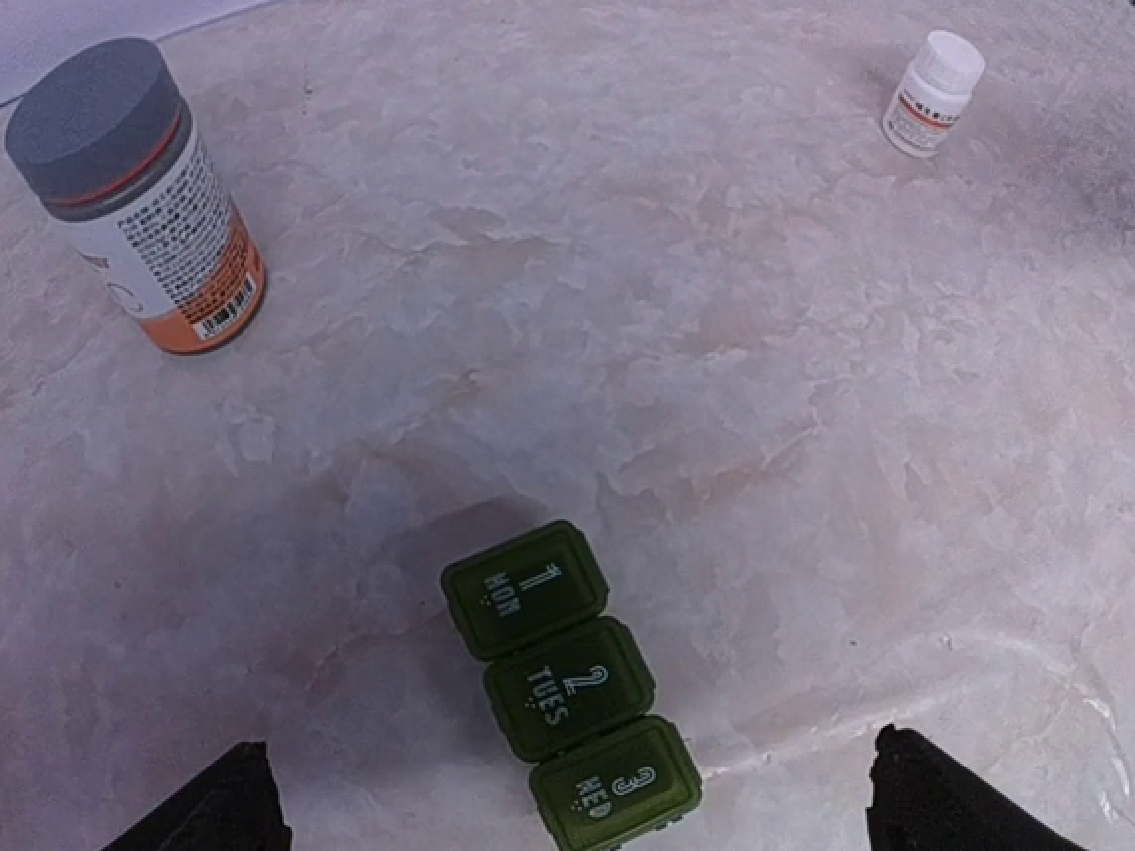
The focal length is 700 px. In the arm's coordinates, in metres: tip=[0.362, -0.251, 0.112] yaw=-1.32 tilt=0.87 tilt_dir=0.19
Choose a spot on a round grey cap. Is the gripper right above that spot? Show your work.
Round grey cap: pixel (98, 116)
Where the gripper would land: (554, 761)
Error right in the image ≈ -0.120 m
Error up in the image ≈ 0.143 m
Image right, in the arm's axes = (cos(yaw), sin(yaw)) = (cos(-1.32), sin(-1.32)) = (0.248, -0.969)
Image up, in the arm's axes = (-sin(yaw), cos(yaw)) = (0.969, 0.248)
Move = error right × image right + error up × image up = -0.120 × (0.248, -0.969) + 0.143 × (0.969, 0.248) = (0.109, 0.152) m
New position = tip + move = (0.362, -0.251) + (0.109, 0.152) = (0.471, -0.099) m
Length of the move = √(0.109² + 0.152²) = 0.187 m
Lined up (within 0.02 m)? 0.187 ≥ 0.02, so no
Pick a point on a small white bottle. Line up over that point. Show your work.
Small white bottle: pixel (933, 96)
Where the gripper would land: (554, 761)
Error right in the image ≈ 0.169 m
Error up in the image ≈ 0.247 m
Image right, in the arm's axes = (cos(yaw), sin(yaw)) = (cos(-1.32), sin(-1.32)) = (0.248, -0.969)
Image up, in the arm's axes = (-sin(yaw), cos(yaw)) = (0.969, 0.248)
Move = error right × image right + error up × image up = 0.169 × (0.248, -0.969) + 0.247 × (0.969, 0.248) = (0.281, -0.103) m
New position = tip + move = (0.362, -0.251) + (0.281, -0.103) = (0.643, -0.354) m
Length of the move = √(0.281² + (-0.103)²) = 0.299 m
Lined up before moving (within 0.02 m)? 0.299 ≥ 0.02, so no
